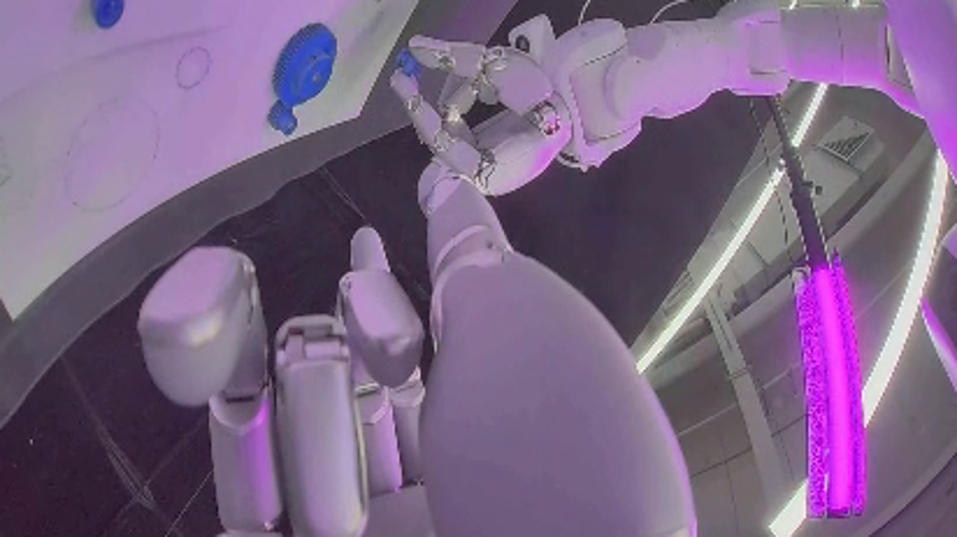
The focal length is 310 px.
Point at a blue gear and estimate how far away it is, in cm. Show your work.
Pixel: (305, 56)
Endpoints: (281, 102), (328, 30)
Size in the image = sqrt((328 - 281)**2 + (102 - 30)**2) = 86 px
Physical size ~ 6.1 cm
Depth = focal length * physical size / size in the image = 310 * 6.1 / 86 = 22.0 cm
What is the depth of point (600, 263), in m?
1.067
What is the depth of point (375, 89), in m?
0.392
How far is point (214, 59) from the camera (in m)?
0.141
